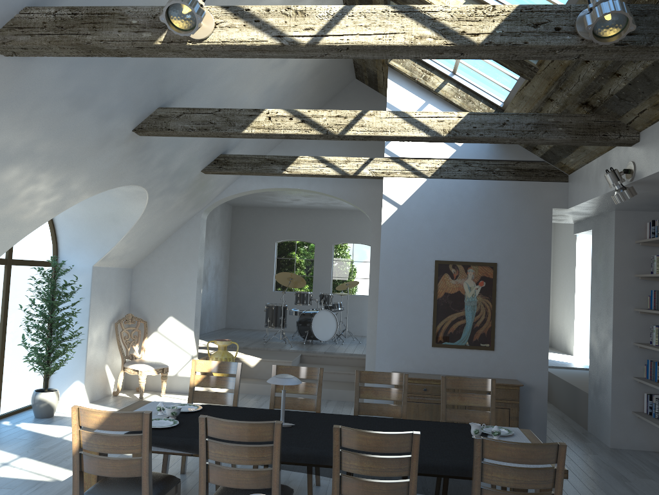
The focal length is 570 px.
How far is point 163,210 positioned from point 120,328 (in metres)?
2.02

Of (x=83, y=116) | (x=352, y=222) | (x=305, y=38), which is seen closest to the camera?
(x=305, y=38)

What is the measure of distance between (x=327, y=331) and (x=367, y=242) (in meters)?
3.02

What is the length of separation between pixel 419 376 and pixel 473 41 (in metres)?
4.40

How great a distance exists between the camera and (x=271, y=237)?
1375 cm

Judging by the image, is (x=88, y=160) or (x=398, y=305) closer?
(x=88, y=160)

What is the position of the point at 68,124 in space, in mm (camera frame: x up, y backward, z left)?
(1003, -4643, 2123)

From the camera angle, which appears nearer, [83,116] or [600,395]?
[83,116]

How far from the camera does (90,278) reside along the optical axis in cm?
751

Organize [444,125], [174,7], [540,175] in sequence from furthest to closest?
[540,175] → [444,125] → [174,7]

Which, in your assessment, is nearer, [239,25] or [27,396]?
[239,25]

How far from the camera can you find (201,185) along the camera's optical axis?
25.6 feet

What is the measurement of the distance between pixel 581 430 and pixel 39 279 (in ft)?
23.6

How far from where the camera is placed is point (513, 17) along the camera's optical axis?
310 cm

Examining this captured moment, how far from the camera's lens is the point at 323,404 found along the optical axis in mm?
8188

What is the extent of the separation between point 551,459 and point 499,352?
156 inches

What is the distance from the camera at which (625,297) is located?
22.0 feet

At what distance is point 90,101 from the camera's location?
4.59 meters

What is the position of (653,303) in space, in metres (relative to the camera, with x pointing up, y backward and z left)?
(-0.64, -6.49, -3.68)

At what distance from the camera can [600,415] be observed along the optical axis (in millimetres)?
6950

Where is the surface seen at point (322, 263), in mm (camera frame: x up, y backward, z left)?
(-390, -13579, 176)

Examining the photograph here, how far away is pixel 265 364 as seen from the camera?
911 cm

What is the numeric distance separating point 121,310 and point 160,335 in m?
0.68
